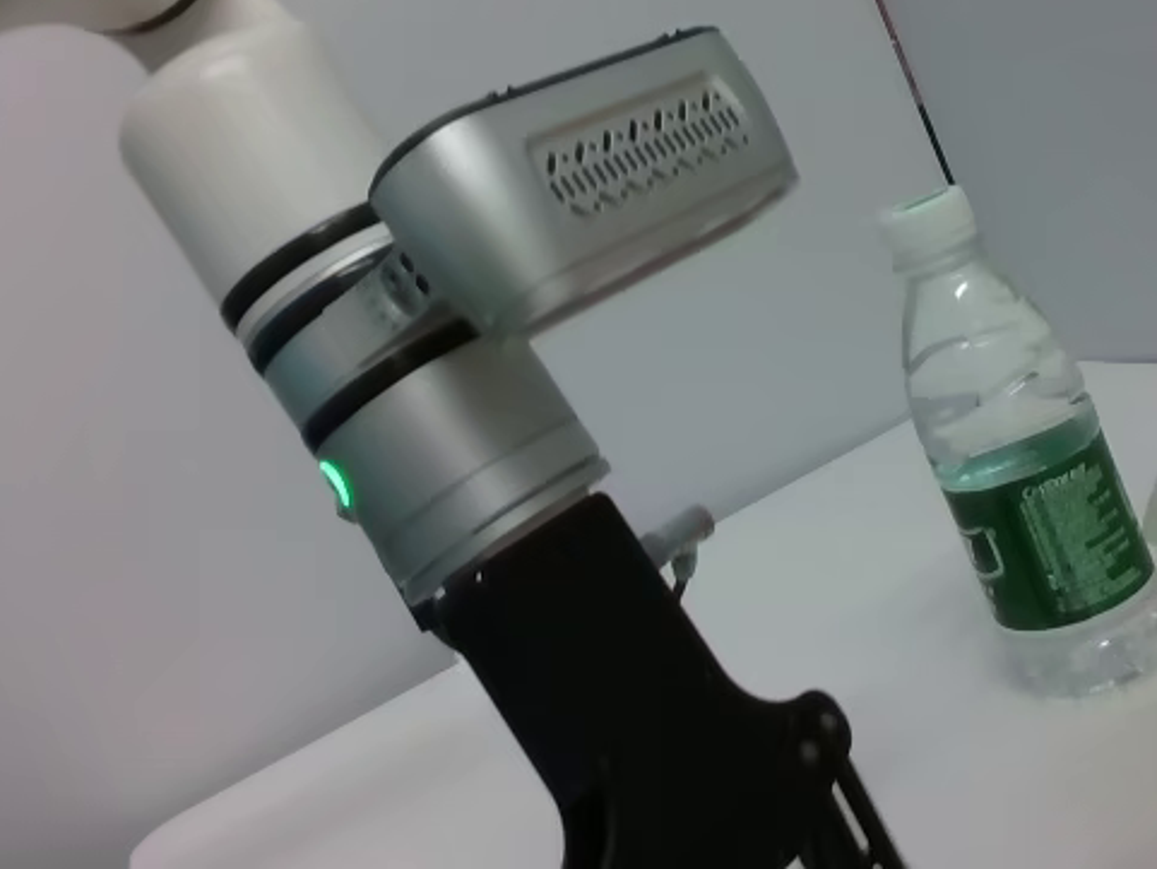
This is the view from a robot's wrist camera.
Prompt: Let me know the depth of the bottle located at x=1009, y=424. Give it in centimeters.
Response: ~48.9 centimeters

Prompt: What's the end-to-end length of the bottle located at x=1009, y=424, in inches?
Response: ~7.1 inches

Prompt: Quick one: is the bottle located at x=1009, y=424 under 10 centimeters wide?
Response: Yes

